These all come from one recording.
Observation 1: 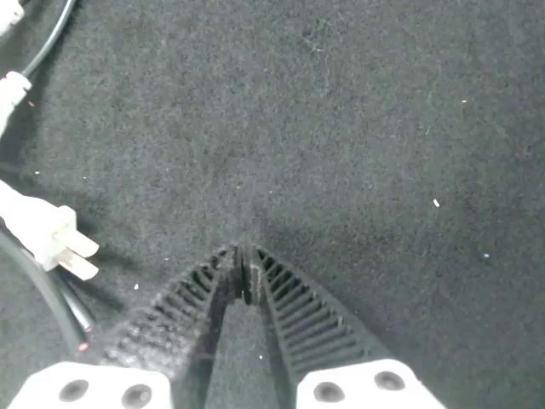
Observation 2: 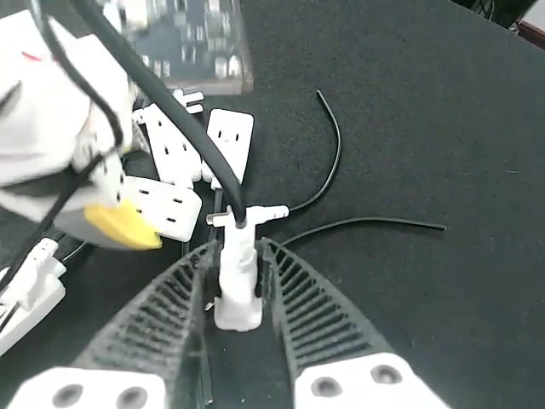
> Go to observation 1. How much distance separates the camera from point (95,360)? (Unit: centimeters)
Maybe 8.1 centimetres.
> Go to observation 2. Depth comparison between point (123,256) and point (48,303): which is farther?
That's point (123,256).
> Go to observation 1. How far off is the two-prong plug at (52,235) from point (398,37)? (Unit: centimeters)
About 13.6 centimetres.
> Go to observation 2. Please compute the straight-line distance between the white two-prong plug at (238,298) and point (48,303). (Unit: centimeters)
~13.2 centimetres
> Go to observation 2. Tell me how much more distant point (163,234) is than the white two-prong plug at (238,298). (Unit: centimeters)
9.9 centimetres.
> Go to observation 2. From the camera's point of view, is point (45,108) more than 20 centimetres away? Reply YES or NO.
NO
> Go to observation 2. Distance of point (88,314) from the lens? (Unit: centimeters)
That's 21.7 centimetres.
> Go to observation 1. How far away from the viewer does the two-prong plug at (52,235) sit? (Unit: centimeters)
It's about 13.3 centimetres away.
